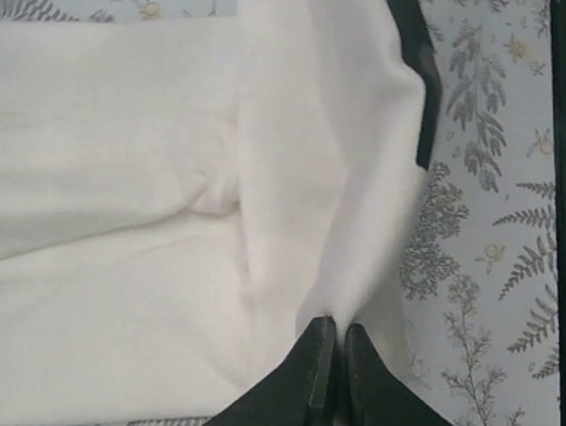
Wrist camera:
**Question:** how about the surface at (28, 367), is it farther than 50 centimeters from the camera
Reply YES or NO.
**Answer:** NO

**Question:** Let me know how far beyond the surface at (410, 15) the surface at (35, 206) sits along the viewing direction. Report lengths in centimetres. Reply in plain English.
**Answer:** My estimate is 16.8 centimeters.

**Question:** Depth estimate for the surface at (411, 203), please. Report lengths in centimetres. Reply in plain English.
**Answer:** 16.2 centimeters.

**Question:** Estimate the distance from the camera to the surface at (115, 123). Report lengths in centimetres. Reply in plain English.
**Answer:** I'd say 34.2 centimeters.

**Question:** Find the distance between the surface at (531, 191) and the camera. Report lengths in centimetres. Reply in plain English.
**Answer:** I'd say 31.9 centimeters.

